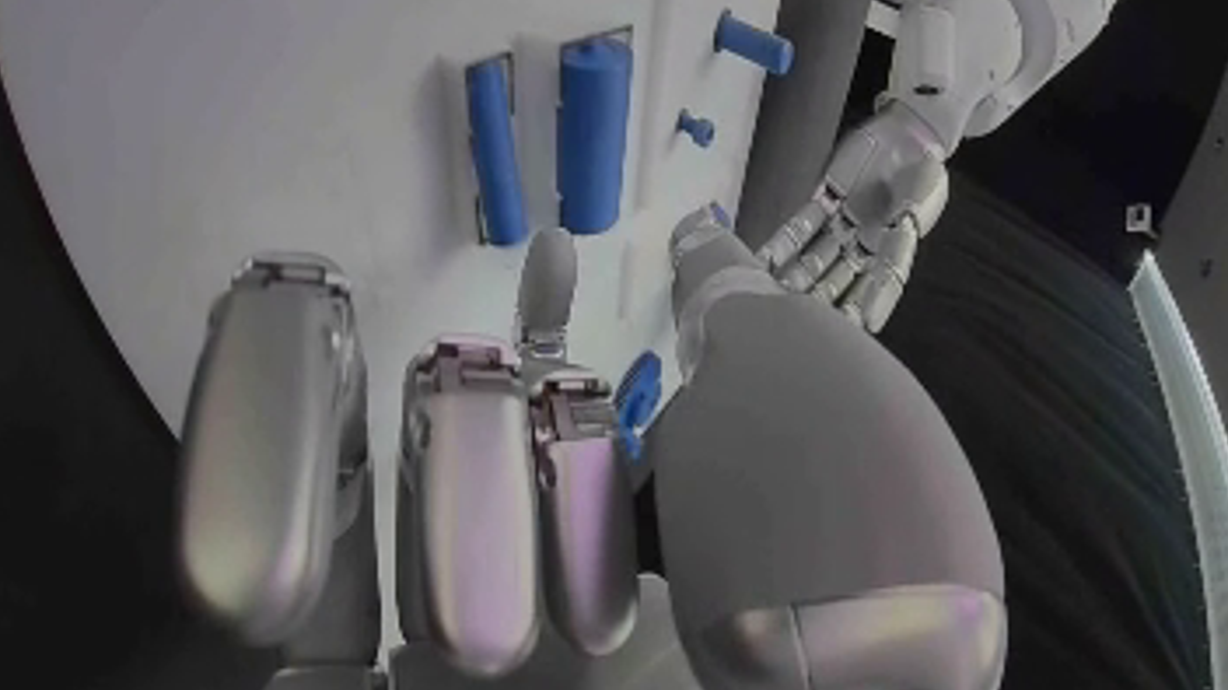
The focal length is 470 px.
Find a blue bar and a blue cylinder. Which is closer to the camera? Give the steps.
Blue bar: at (484, 85), depth ~ 13.4 cm
Blue cylinder: at (596, 75), depth ~ 15.4 cm
Compare the depths: 13.4 < 15.4
Closer to the camera: blue bar
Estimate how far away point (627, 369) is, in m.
0.355
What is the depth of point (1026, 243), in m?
1.788
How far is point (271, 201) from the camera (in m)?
0.107
